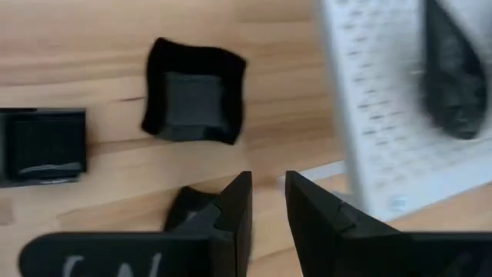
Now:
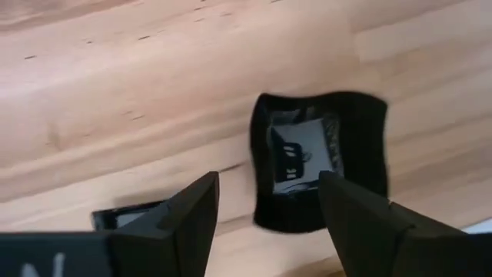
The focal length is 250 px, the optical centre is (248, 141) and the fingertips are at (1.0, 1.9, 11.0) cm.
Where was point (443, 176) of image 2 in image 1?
[288, 132]
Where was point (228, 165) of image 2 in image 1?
[128, 97]
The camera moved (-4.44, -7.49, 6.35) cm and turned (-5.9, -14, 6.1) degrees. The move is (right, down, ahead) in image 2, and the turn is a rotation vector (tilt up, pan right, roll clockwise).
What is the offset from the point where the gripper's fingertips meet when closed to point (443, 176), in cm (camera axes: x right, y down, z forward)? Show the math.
Same point in image 1: (288, 132)
Lens distortion: small
With the camera's turn undone = (288, 132) rotated by (5.9, 14, -6.1) degrees = (353, 96)
Parallax in x = 353 - 443 = -90 px
Pixels from centre = 353 - 248 = 105 px
Depth = (focal length × move right - pixels from centre × move ahead) / parallax = (250 × (-4.44) - 105 × 6.35) / (-90) = (-1110 - 666.75) / (-90) = -1776.75 / (-90) = 19.7 cm
Right of the camera ≈ 15.7 cm
Down from the camera ≈ 2.8 cm
From the fingertips = (right, down, depth) - fingertips = (15.7, 2.8, 19.7) - (1.0, 1.9, 11.0) = (14.7, 0.9, 8.7) cm
If I closed now, would that point be between the fingertips? no
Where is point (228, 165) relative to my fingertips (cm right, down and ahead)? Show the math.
Same point in image 1: (128, 97)
Lens distortion: small
With the camera's turn undone = (128, 97) rotated by (5.9, 14, -6.1) degrees = (190, 84)
Parallax in y = 84 - 165 = -81 px
Pixels from centre = 84 - 141 = -57 px
Depth = (focal length × move down - pixels from centre × move ahead) / parallax = (250 × (-7.49) - (-57) × 6.35) / (-81) = (-1872.5 - (-361.95)) / (-81) = -1510.55 / (-81) = 18.6 cm
Right of the camera = (x - centre x) × depth / focal length = (228 - 248) × 18.6 / 250 = -1.5 cm
Down from the camera = (y - centre y) × depth / focal length = (165 - 141) × 18.6 / 250 = 1.8 cm
From the fingertips = (right, down, depth) - fingertips = (-1.5, 1.8, 18.6) - (1.0, 1.9, 11.0) = (-2.5, -0.1, 7.6) cm
If I closed now, would that point be between the fingertips? no
